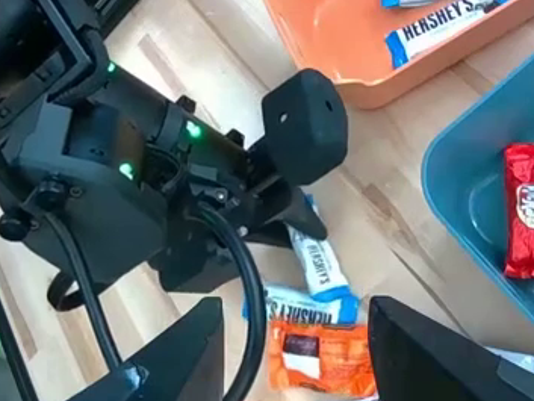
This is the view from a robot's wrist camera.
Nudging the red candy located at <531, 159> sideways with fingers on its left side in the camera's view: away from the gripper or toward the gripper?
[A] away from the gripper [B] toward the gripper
A
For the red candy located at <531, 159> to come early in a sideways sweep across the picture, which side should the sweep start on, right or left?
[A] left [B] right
B
